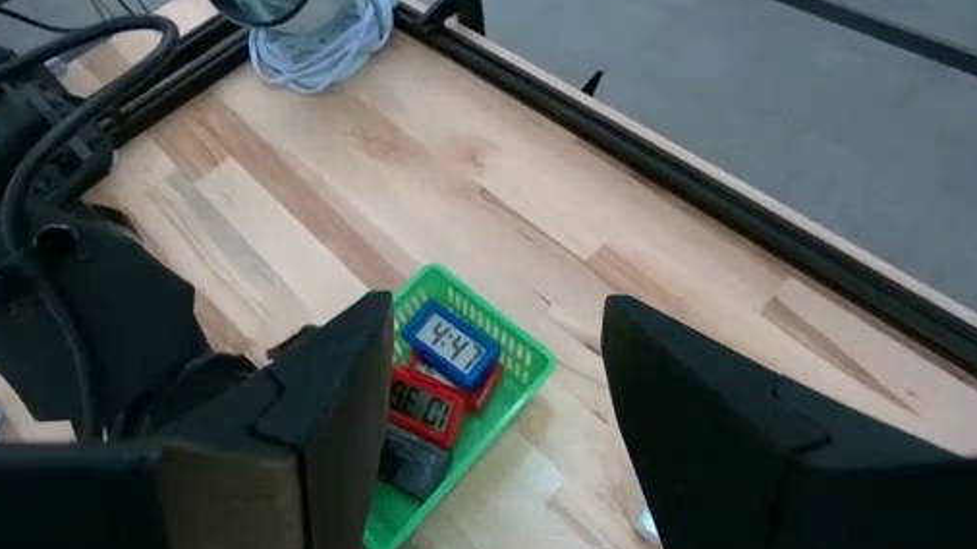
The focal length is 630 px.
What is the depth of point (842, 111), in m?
1.658
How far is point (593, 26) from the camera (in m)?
1.984
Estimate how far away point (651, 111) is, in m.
1.745
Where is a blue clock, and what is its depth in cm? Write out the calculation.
Location: (450, 343)
Endpoints: (415, 317), (489, 373)
Apparent span = √((489 - 415)² + (373 - 317)²) = 93 px
Actual span ≈ 6.5 cm
Depth = focal length × actual span / apparent span = 630 × 6.5 / 93 = 44.0 cm
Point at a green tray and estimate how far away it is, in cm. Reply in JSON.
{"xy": [390, 507], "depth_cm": 40.3}
